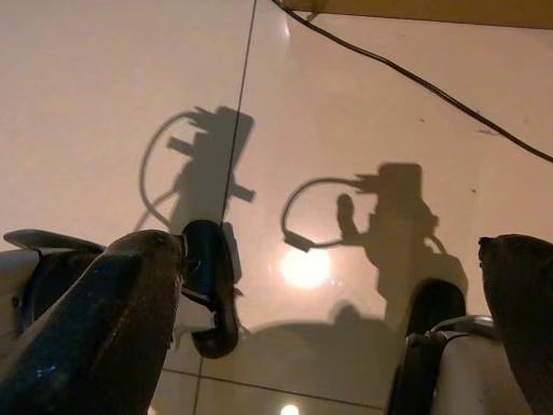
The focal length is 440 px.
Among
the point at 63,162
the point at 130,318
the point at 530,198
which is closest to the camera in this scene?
the point at 130,318

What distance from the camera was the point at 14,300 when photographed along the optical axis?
0.270 metres

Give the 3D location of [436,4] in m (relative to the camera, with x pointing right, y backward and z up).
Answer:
(0.209, -0.556, 0.265)

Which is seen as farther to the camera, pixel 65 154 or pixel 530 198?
pixel 65 154

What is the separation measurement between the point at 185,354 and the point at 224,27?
466 millimetres

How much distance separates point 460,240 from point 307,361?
0.266m

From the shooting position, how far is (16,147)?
2.213 feet

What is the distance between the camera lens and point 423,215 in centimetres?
58.7

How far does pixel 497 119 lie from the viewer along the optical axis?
57.8 centimetres

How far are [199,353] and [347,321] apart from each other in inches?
8.14

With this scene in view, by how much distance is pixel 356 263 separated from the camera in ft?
1.962

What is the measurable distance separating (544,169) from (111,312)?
63.4 centimetres

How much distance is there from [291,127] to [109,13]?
0.324 m

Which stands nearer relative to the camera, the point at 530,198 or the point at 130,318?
the point at 130,318

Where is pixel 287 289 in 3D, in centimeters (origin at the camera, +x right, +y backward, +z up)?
(1.6, -60.9, -11.4)

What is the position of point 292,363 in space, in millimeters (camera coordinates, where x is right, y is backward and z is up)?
(23, -603, -216)

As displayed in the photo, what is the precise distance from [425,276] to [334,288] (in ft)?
0.407

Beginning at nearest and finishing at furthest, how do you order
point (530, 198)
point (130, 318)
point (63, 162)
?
point (130, 318)
point (530, 198)
point (63, 162)

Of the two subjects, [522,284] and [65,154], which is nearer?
[522,284]

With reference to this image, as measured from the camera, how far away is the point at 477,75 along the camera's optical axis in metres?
0.583

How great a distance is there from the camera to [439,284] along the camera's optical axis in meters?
0.569

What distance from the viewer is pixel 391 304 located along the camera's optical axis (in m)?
0.588

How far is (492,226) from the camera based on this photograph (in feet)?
1.878
